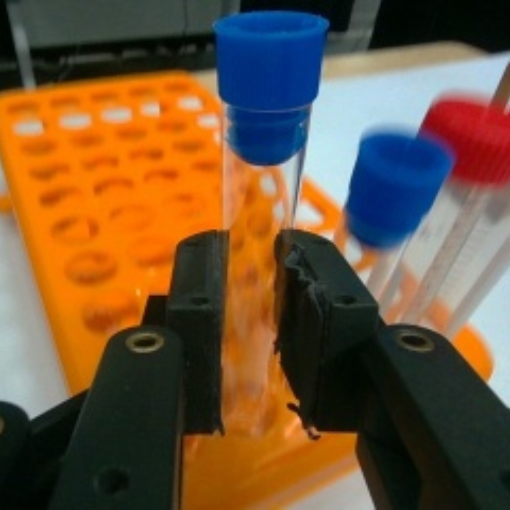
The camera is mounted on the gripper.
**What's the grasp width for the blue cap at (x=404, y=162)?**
15mm

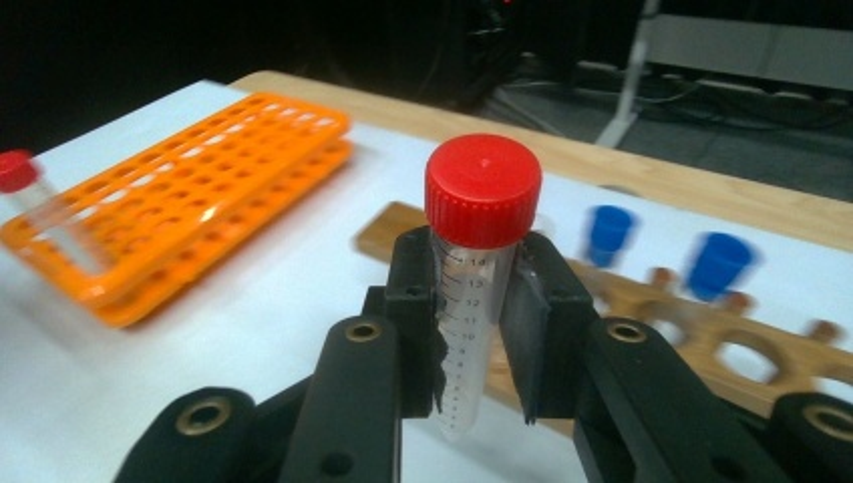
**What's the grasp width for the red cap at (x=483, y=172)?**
16mm

